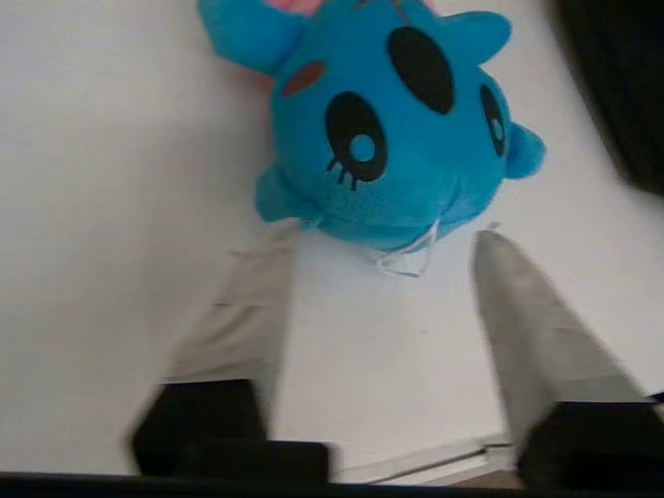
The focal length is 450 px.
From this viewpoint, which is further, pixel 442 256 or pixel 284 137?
pixel 442 256

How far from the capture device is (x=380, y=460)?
18.8 centimetres

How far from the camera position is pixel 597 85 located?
1.123ft

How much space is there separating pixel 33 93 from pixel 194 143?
7.2cm

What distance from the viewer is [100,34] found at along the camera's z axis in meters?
0.236

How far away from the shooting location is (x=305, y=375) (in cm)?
19.2

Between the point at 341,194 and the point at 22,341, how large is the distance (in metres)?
0.126

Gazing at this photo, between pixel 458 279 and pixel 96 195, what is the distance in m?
0.179

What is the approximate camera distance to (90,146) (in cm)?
20.7

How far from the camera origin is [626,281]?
28.9cm

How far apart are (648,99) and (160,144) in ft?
1.066

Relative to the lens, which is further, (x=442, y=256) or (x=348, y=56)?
(x=442, y=256)

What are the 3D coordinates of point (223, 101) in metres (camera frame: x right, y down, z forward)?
(-0.058, -0.078, 0.243)

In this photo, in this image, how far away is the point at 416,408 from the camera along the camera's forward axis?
0.665 ft

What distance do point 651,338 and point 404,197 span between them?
0.220m

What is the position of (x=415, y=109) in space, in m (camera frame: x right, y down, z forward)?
(0.031, -0.051, 0.165)

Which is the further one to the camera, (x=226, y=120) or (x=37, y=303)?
(x=226, y=120)

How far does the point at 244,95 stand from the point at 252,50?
0.166 feet

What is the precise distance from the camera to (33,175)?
7.57 inches

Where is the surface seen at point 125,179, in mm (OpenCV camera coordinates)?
(-92, -31, 205)

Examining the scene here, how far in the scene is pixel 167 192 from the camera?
20.9 cm
